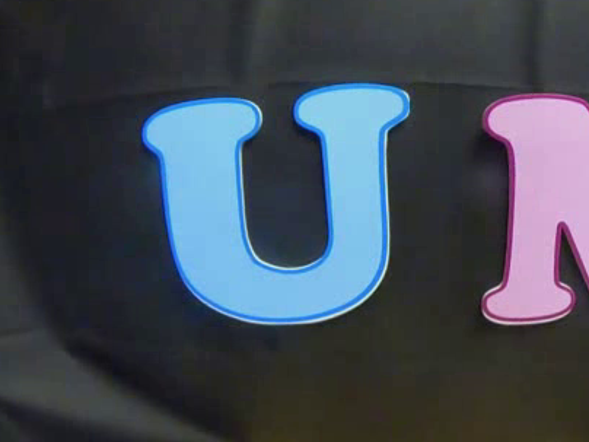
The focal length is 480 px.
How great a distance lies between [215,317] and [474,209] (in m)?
0.374

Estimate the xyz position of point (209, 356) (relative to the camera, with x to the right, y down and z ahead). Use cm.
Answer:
(-13.5, 20.7, 64.3)

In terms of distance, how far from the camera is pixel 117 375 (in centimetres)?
70.7

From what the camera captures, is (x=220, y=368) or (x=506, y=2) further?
(x=220, y=368)

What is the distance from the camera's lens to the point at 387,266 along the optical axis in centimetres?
53.2

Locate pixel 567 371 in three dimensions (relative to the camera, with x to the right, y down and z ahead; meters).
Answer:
(0.332, 0.220, 0.485)

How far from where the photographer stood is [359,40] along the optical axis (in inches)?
19.56

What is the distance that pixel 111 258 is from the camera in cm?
66.4

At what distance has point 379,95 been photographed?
0.491 m

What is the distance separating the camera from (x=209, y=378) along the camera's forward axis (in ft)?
2.148

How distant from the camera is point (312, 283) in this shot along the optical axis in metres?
0.555

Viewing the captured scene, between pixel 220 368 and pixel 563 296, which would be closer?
pixel 563 296

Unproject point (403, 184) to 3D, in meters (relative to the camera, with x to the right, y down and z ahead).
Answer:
(0.120, -0.046, 0.509)

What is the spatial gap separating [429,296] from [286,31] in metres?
0.400

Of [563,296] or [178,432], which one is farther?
[178,432]

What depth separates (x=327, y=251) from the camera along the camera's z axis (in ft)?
1.760

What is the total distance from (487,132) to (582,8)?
20.5 centimetres

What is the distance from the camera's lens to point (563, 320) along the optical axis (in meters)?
0.475

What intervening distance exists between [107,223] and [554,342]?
0.641 m

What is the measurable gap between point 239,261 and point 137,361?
0.284 meters

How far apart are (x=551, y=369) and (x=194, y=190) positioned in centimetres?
52.0
